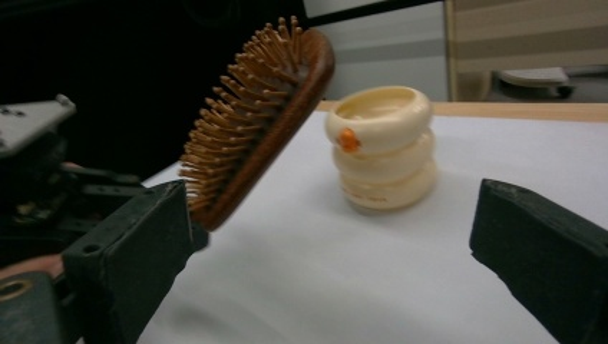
If one person said the cream jar is left of the hairbrush and another said the hairbrush is left of the cream jar, which claim would be wrong, the second claim or the first claim?
(A) the second claim (B) the first claim
B
If this shot were displayed mirrored, like a selfie preview, is the cream jar on the left or right of the hairbrush?
(A) right (B) left
B
When painting this scene from back to front, would the hairbrush be painted before the cream jar?
(A) yes (B) no
B
